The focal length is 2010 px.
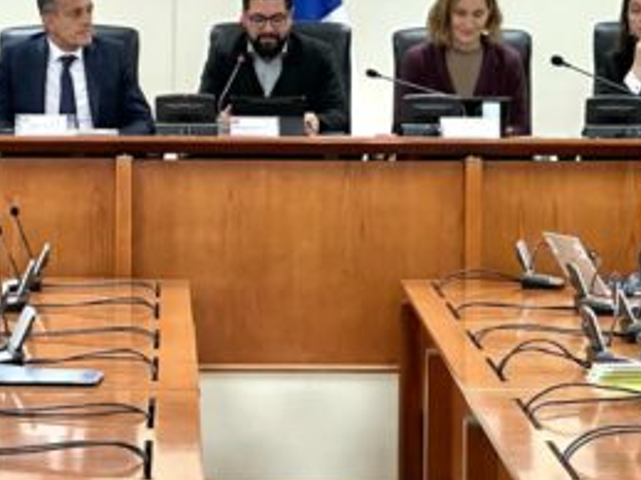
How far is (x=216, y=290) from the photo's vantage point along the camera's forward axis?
235 inches

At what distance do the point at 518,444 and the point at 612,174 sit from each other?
107 inches

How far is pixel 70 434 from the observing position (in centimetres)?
358

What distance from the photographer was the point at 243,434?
5967 millimetres

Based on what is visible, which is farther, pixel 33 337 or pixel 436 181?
pixel 436 181

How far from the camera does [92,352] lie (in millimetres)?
4508

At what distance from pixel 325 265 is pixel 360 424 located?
0.48 meters

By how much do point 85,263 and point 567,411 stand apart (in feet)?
7.87

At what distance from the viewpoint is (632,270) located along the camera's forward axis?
246 inches

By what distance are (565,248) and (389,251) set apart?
35.9 inches

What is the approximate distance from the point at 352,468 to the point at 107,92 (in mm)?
1819

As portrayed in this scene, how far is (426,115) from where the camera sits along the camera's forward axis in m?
6.64

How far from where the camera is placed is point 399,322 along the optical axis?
5981 millimetres

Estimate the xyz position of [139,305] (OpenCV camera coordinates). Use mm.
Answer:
(-477, 173, 5292)

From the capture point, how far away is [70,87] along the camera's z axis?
7055 mm

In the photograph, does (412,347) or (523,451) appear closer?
(523,451)

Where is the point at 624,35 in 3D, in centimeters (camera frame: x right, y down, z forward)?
(117, -78, 770)

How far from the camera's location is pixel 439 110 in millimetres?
6727

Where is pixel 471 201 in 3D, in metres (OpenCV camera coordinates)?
(0.45, -0.12, 6.05)

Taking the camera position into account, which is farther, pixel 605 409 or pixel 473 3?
pixel 473 3

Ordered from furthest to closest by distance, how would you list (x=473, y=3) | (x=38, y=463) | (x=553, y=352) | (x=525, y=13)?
(x=525, y=13), (x=473, y=3), (x=553, y=352), (x=38, y=463)

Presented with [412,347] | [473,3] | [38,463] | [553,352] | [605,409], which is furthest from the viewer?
[473,3]

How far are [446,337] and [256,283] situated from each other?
123 centimetres
